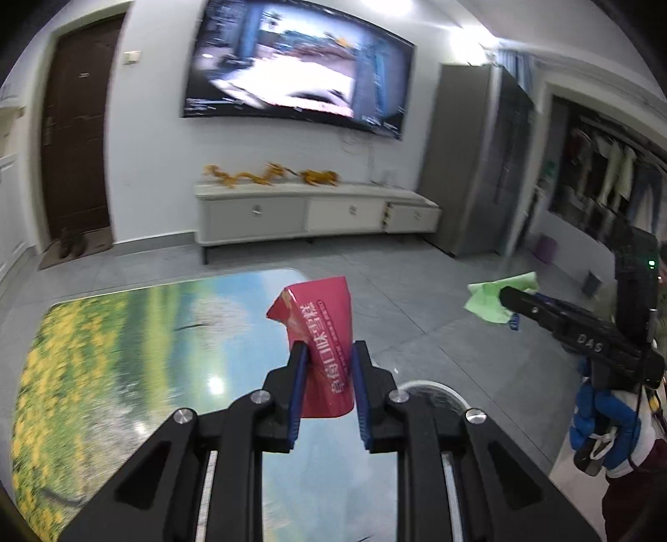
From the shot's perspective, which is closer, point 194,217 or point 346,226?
point 194,217

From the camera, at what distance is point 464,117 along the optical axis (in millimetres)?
1541

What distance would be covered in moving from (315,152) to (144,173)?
3.655ft

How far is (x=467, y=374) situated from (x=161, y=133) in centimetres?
197.3

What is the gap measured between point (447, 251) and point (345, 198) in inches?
41.18

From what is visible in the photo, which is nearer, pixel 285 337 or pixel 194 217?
pixel 285 337

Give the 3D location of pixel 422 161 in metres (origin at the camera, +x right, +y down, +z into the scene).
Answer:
(0.844, -1.090, 2.036)

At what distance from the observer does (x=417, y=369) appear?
0.927 meters

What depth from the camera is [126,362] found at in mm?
259

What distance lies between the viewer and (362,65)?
49.06 inches

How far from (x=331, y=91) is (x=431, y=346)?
156.8 cm

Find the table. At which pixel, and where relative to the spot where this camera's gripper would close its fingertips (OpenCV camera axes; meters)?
(124, 333), offset (-0.319, 0.047, 0.167)

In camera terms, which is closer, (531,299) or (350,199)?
(531,299)

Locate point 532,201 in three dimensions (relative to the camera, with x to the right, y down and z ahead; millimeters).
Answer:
(2677, -1050, 2467)

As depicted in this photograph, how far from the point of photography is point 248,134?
129.3cm

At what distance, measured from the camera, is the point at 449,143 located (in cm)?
174.6

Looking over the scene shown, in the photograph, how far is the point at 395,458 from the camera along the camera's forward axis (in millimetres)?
228

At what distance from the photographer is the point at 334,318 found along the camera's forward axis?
0.125 m
